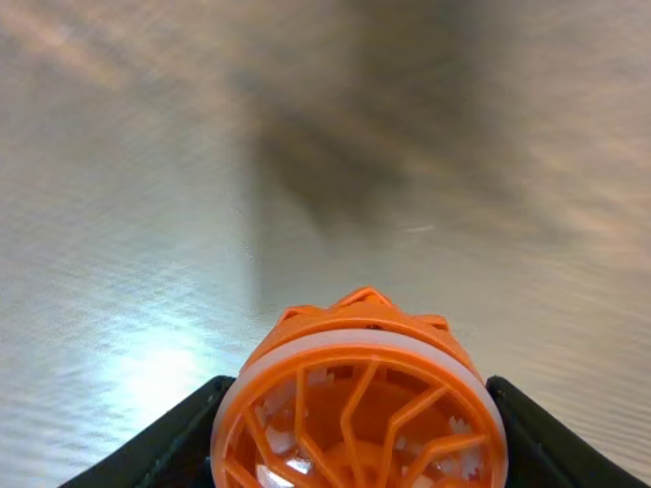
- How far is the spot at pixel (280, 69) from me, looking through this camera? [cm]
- 15.4 cm, roughly.
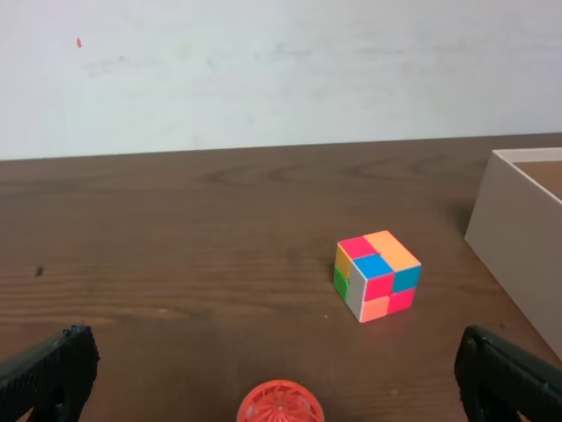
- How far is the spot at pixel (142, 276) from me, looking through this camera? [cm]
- 36.1 cm, roughly.
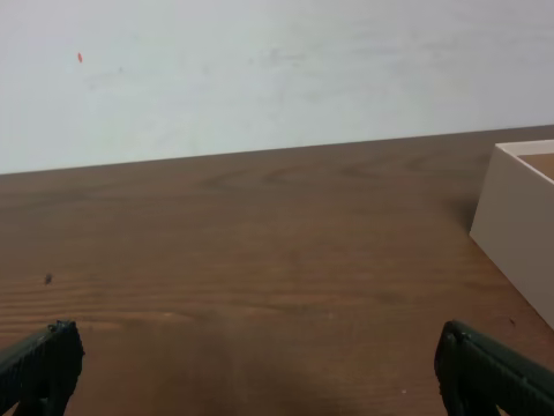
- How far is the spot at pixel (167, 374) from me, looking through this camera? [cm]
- 27.1 cm, roughly.
